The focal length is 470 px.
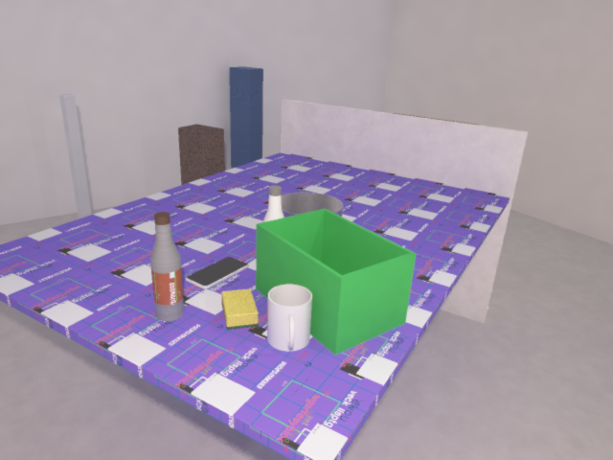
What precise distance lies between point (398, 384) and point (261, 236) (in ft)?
3.19

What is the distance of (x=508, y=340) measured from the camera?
2019 mm

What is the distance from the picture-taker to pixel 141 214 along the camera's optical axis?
155.0 centimetres

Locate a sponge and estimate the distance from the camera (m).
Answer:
[239,309], 0.997 m

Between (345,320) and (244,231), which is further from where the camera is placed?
(244,231)

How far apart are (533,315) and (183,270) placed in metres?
1.72

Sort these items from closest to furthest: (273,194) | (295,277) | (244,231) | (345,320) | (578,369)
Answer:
(345,320)
(295,277)
(273,194)
(244,231)
(578,369)

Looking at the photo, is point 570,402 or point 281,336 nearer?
point 281,336

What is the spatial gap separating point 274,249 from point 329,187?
0.91 m

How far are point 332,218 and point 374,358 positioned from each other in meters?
0.37

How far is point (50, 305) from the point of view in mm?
1040

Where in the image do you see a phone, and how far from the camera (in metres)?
(216, 272), 1.193 metres

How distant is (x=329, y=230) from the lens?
1179mm

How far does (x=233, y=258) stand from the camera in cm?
127.0

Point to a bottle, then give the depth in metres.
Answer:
(166, 271), 0.958 metres

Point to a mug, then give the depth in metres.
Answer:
[289, 317], 0.883 metres

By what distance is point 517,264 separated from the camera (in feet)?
8.89

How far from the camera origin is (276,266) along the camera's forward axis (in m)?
1.04

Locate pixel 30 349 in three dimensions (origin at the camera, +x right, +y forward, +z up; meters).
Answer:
(-1.064, 1.826, -0.459)

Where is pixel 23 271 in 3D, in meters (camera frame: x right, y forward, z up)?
(-0.698, 1.169, -0.103)

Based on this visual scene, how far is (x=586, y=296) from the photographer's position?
2399mm
